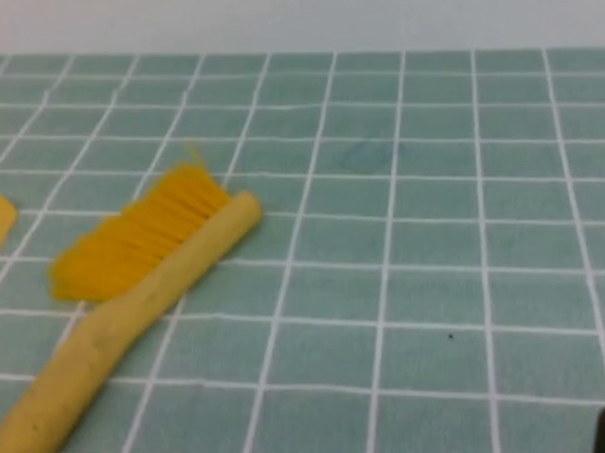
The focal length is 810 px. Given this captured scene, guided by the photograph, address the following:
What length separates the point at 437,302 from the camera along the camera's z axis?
0.38 m

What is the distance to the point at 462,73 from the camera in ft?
1.83

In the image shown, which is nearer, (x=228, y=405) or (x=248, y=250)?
(x=228, y=405)

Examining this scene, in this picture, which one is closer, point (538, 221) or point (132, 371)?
point (132, 371)

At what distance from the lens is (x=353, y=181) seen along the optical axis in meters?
0.47

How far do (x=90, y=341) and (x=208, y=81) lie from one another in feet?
0.90

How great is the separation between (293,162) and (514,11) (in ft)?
0.66

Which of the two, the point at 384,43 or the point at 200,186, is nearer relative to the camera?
the point at 200,186

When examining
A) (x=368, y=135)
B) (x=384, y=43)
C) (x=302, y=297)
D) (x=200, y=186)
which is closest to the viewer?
(x=302, y=297)

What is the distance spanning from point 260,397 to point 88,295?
0.344 ft

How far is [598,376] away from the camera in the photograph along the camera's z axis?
1.108 feet

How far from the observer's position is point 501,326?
14.35 inches

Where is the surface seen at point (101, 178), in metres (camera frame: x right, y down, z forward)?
(-0.118, -0.028, 0.490)

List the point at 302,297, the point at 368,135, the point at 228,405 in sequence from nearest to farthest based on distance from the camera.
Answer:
1. the point at 228,405
2. the point at 302,297
3. the point at 368,135

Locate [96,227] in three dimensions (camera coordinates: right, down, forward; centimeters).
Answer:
(-11.2, 0.0, 45.1)

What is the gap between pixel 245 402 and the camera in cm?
34.0

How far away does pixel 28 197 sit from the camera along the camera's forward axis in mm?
479

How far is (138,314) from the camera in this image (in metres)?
0.37

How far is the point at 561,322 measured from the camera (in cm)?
36.4

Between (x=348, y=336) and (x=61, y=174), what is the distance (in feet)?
0.74

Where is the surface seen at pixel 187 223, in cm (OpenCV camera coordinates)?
(-5.9, -0.2, 42.5)

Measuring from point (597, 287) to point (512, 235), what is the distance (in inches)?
2.08

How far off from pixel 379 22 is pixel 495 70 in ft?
0.29
